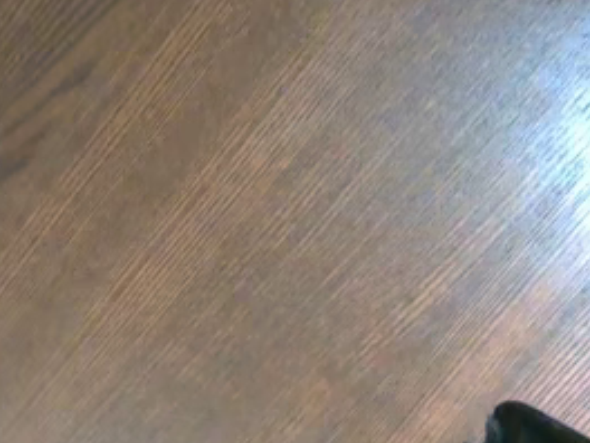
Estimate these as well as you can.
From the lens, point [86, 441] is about 36.2 cm away.
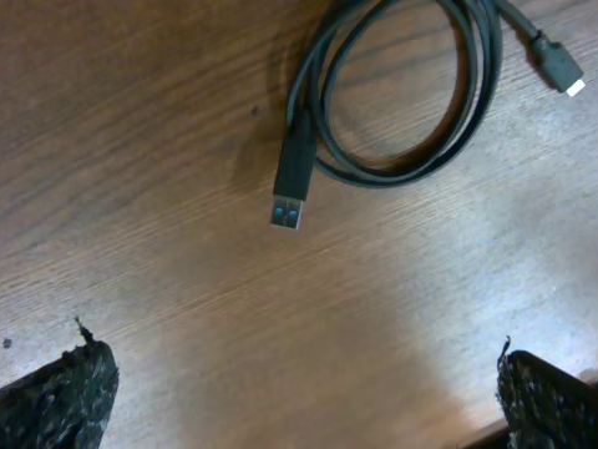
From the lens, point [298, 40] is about 15.8 cm away.
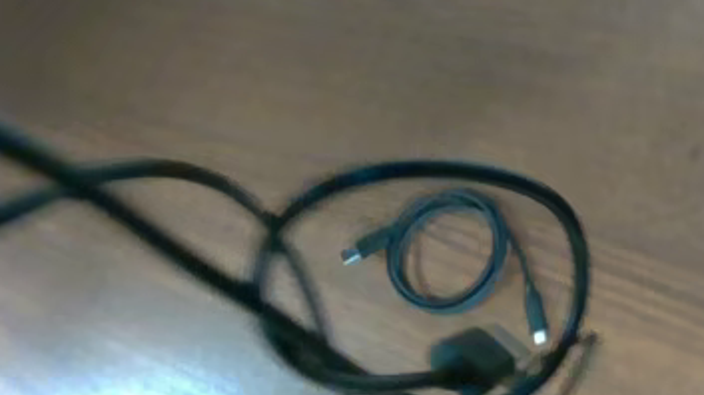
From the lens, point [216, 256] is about 57.3 cm away.
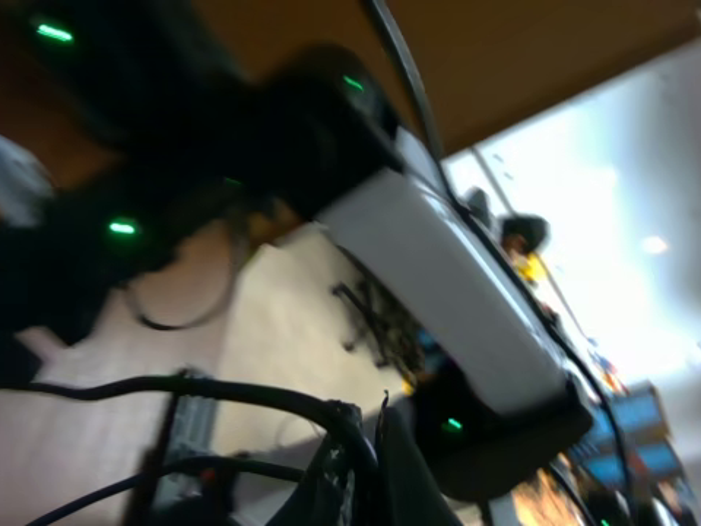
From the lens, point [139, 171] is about 23.8 cm away.
